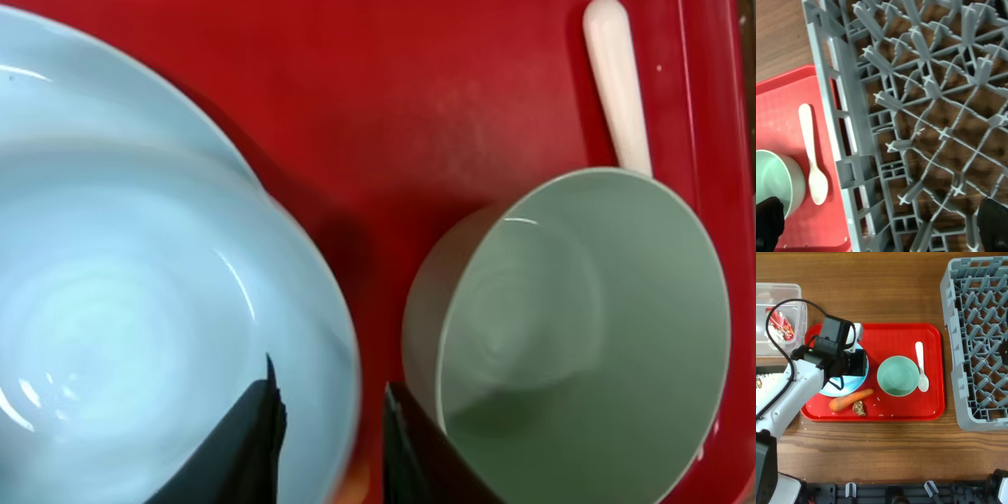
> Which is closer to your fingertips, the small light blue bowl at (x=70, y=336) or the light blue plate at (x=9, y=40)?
The small light blue bowl.
